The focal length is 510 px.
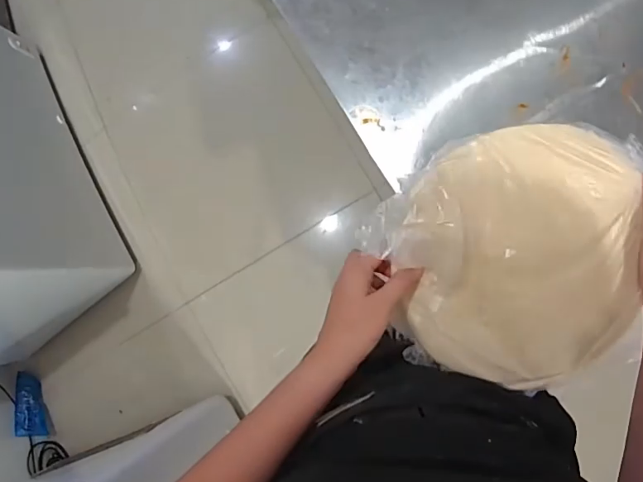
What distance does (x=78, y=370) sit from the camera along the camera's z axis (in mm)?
1449

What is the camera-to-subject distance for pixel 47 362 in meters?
1.464

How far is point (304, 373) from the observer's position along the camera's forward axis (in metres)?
0.395

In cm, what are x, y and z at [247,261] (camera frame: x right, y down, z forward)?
(-20.9, 5.7, 141.6)

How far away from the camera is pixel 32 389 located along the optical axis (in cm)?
145.6

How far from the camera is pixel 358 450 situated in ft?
1.192

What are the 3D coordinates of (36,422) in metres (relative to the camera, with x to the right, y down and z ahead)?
(-0.962, 0.602, 1.422)

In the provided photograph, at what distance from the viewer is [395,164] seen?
56.4 centimetres

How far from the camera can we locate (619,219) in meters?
0.384

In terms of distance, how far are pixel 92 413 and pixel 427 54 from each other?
1.446 meters

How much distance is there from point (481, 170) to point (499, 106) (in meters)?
0.198

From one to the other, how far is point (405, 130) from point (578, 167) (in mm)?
228

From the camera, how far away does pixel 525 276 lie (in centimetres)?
41.5

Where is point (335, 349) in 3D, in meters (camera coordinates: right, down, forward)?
(0.011, 0.086, 0.398)

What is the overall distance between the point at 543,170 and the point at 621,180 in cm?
7.1

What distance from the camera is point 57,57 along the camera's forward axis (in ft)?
4.977
